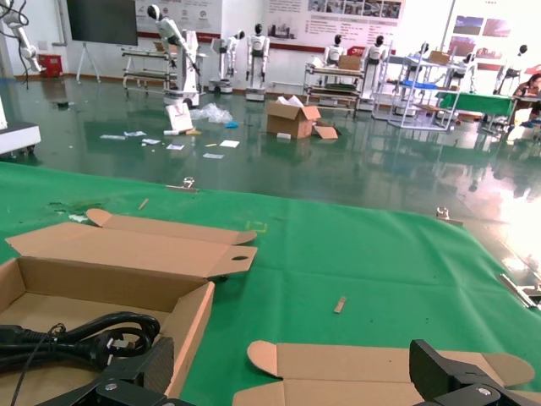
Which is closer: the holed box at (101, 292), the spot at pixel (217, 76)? The holed box at (101, 292)
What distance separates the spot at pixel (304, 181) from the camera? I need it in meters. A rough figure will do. ~3.03 m
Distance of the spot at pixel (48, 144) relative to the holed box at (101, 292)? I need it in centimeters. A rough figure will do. ~356 cm
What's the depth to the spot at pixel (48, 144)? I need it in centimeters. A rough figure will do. ~325 cm
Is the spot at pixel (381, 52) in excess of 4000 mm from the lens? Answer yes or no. Yes
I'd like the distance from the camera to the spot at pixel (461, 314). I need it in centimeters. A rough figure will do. ~45 cm
